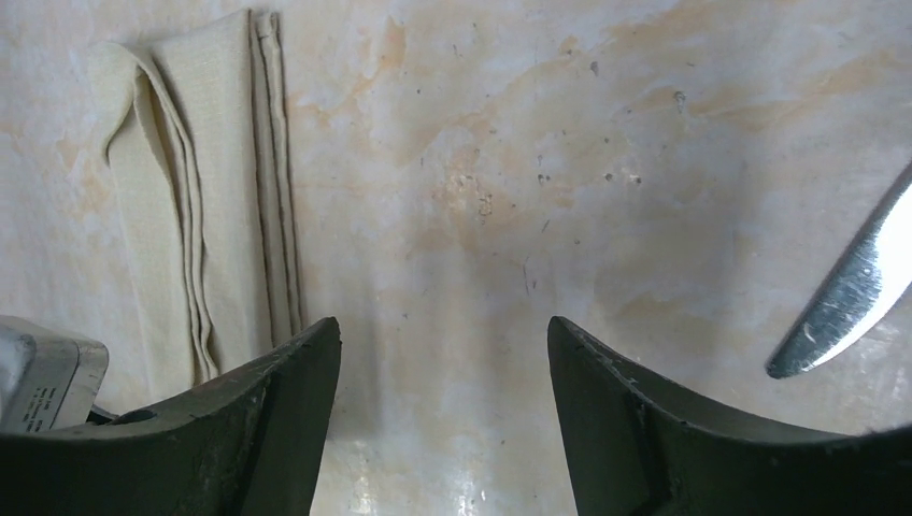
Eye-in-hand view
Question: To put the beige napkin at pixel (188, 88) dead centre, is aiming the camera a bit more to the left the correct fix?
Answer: yes

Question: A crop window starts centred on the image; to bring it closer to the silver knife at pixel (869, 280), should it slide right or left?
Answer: right

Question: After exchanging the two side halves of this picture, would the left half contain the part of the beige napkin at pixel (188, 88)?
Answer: no

